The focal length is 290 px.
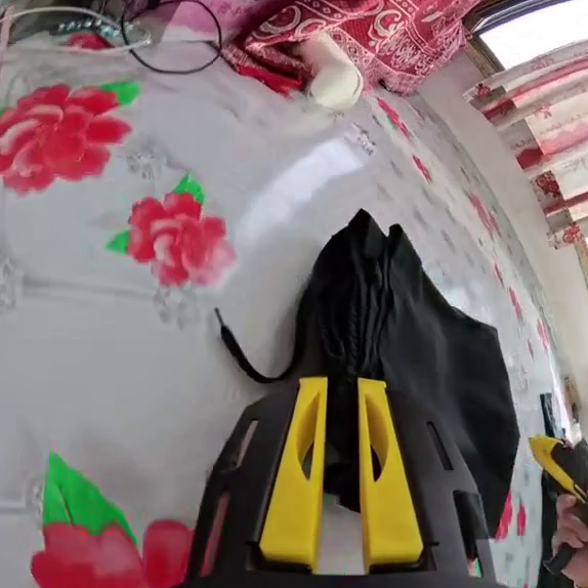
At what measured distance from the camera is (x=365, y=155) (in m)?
0.622

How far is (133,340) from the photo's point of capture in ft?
0.687

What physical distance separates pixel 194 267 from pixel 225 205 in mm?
91

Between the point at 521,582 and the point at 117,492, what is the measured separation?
1047 mm

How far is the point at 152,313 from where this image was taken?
227 mm

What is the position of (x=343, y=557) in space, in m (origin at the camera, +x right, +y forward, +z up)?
(0.040, 0.202, -0.262)

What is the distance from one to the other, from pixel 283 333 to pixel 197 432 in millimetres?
129

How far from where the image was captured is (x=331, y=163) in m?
0.503

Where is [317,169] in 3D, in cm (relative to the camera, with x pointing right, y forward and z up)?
(3.1, 46.4, 20.5)

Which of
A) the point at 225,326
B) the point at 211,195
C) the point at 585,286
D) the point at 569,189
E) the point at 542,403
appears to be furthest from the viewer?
the point at 585,286

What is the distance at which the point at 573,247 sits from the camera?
58.02 inches

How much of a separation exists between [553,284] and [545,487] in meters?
1.784

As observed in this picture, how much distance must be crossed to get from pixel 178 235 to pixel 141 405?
156mm

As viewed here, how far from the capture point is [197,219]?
0.957ft

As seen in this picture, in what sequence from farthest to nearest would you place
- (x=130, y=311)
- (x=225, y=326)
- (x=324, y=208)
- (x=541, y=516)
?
(x=541, y=516), (x=324, y=208), (x=225, y=326), (x=130, y=311)

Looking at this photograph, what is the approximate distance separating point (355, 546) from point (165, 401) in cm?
23.6

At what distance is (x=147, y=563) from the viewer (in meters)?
0.130

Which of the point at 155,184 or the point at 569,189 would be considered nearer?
the point at 155,184

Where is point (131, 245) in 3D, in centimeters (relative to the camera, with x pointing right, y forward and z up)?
(-14.2, 24.1, 5.0)

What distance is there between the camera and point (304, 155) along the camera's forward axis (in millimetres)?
462

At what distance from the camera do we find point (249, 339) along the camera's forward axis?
0.267 meters

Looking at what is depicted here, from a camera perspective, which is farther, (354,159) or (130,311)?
(354,159)

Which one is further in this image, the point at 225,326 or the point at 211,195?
the point at 211,195
